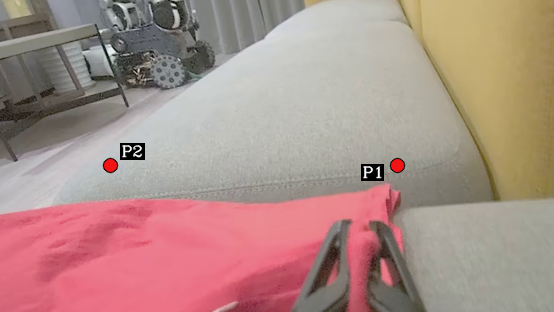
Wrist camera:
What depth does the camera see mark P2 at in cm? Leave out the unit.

59.8

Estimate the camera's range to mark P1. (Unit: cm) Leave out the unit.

45.2

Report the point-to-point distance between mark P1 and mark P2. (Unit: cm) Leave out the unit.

38.0

